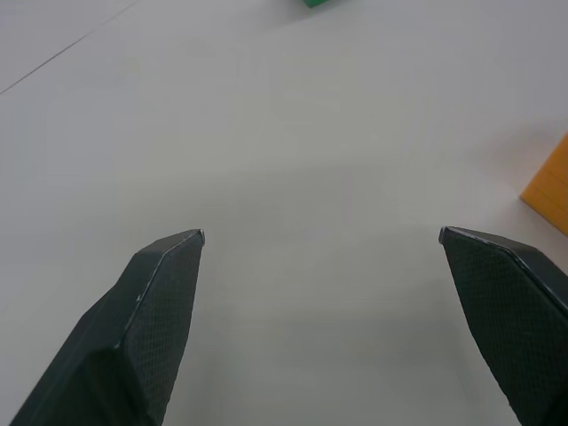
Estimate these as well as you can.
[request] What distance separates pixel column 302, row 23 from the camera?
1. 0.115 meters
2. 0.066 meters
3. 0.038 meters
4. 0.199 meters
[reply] 4
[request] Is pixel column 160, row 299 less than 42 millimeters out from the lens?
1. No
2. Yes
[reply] 1
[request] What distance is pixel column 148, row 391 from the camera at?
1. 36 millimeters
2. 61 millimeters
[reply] 2
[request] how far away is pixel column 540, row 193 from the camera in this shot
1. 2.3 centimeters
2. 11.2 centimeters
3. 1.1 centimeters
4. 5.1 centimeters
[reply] 2
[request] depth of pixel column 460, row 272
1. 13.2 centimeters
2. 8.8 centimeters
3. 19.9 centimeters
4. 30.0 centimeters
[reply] 2
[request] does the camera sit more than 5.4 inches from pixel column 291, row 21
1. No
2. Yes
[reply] 2
